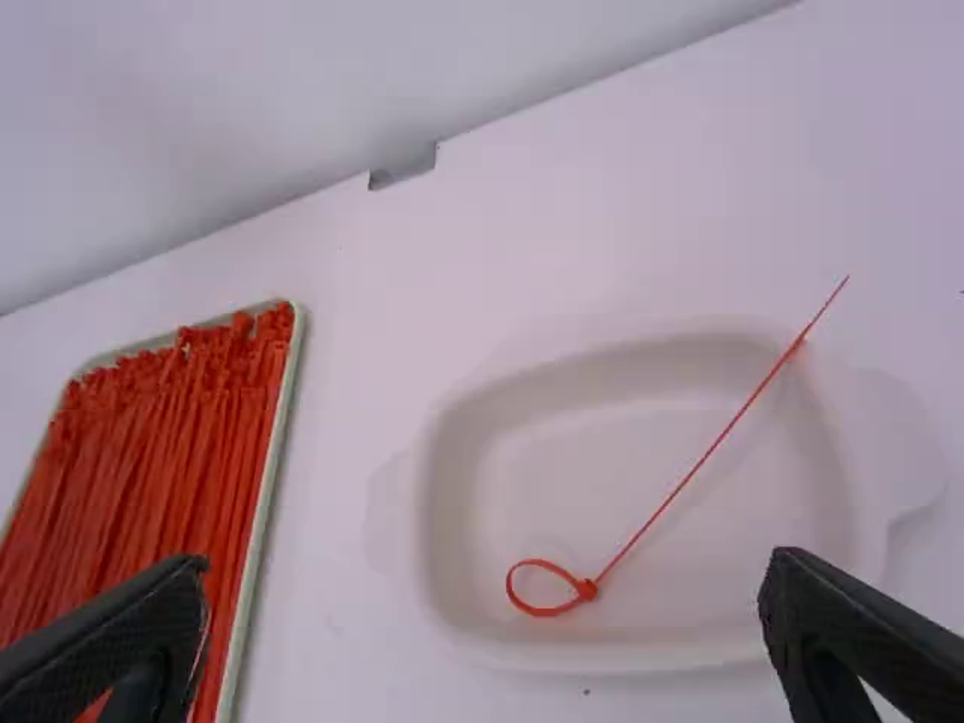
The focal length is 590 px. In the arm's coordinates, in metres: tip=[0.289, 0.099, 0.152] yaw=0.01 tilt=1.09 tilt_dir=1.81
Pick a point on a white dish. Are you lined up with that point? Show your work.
White dish: at (663, 640)
Where the gripper would land if lowered straight down: (675, 687)
Offset right in the image ≈ 0.001 m
Offset up in the image ≈ 0.014 m
Image right, in the arm's axes = (cos(yaw), sin(yaw)) = (cos(0.01), sin(0.01)) = (1.000, 0.010)
Image up, in the arm's axes = (-sin(yaw), cos(yaw)) = (-0.010, 1.000)
Move = offset right × image right + offset up × image up = 0.001 × (1.000, 0.010) + 0.014 × (-0.010, 1.000) = (0.001, 0.014) m
Target = tip + move = (0.289, 0.099) + (0.001, 0.014) = (0.290, 0.113) m
Length of the move = √(0.001² + 0.014²) = 0.014 m
Lined up (within 0.02 m)? 0.014 < 0.02, so yes
